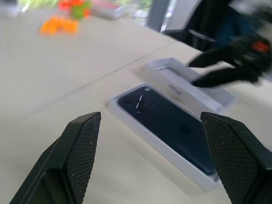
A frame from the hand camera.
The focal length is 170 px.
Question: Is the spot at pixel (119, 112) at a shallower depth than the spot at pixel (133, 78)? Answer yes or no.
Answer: Yes

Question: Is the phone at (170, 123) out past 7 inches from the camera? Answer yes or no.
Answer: Yes

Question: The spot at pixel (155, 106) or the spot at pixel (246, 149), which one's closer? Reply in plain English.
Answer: Between the spot at pixel (246, 149) and the spot at pixel (155, 106), the one that comes first in depth is the spot at pixel (246, 149).

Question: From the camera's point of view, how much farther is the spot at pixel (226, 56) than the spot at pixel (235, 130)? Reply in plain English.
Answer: How much farther the spot at pixel (226, 56) is than the spot at pixel (235, 130) from the camera: 7.3 inches.

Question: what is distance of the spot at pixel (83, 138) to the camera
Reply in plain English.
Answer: The camera is separated from the spot at pixel (83, 138) by 2.9 inches.

